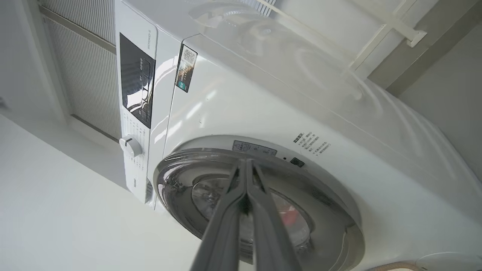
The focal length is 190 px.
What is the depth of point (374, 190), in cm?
27.2
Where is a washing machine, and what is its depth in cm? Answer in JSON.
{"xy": [236, 93], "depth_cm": 25.5}
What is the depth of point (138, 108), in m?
0.350
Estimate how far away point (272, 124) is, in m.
0.263
